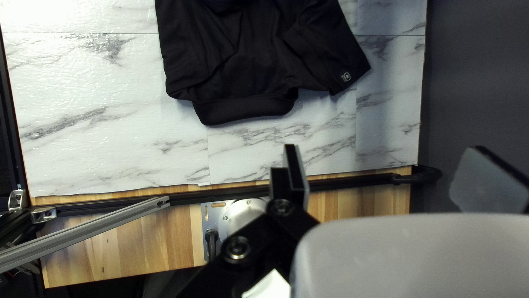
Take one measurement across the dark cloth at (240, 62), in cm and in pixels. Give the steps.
Actual size ≈ 38.4 cm
Endpoints: (163, 62), (367, 62)
Size in the image = 367 − 163 = 204 px
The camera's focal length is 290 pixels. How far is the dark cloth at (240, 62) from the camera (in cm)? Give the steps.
Distance = focal length × actual size / size in the image = 290 × 38.4 / 204 = 54.6 cm
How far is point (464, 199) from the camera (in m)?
0.140
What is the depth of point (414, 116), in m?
0.628
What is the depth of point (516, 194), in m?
0.112
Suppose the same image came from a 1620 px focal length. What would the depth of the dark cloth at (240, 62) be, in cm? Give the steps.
Distance = focal length × actual size / size in the image = 1620 × 38.4 / 204 = 304.9 cm
